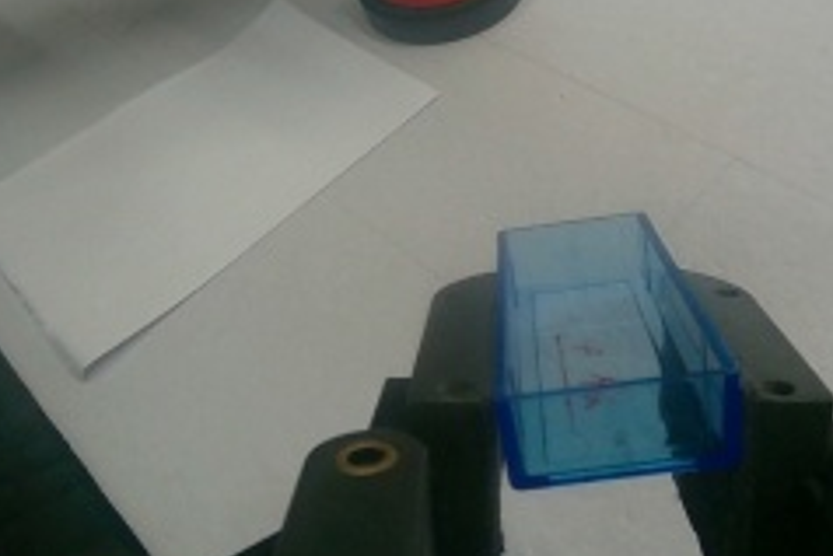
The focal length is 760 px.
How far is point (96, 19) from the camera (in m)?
0.346
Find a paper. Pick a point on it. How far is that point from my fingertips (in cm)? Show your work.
Where the fingertips would meet: pixel (576, 336), depth ≈ 11.2 cm
Paper: pixel (127, 215), depth ≈ 26.8 cm
Forward = object depth - fingertip depth = 26.8 - 11.2 = 15.6 cm
Right of the fingertips ≈ -14.6 cm
Down from the fingertips ≈ -3.4 cm
Distance = √(forward² + right² + down²) = √(15.6² + (-14.6)² + (-3.4)²) = 21.6 cm
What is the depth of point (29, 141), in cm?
30.1
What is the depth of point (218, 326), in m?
0.233
